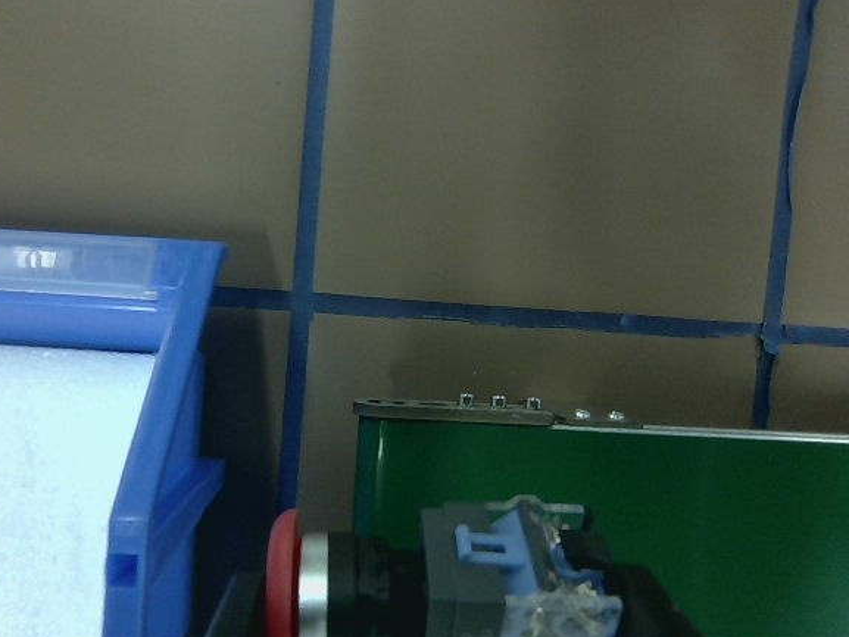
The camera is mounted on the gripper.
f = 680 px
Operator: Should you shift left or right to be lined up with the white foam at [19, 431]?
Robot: The white foam at [19, 431]? left.
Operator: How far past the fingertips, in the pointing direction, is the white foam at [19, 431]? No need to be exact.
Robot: 6 inches from the fingertips.
